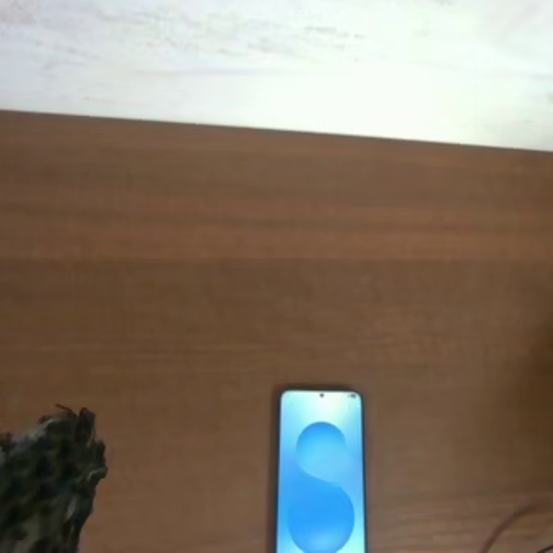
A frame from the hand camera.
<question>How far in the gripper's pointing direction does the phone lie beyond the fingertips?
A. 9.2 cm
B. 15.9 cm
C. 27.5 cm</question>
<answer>C. 27.5 cm</answer>
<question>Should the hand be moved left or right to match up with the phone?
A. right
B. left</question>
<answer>B. left</answer>
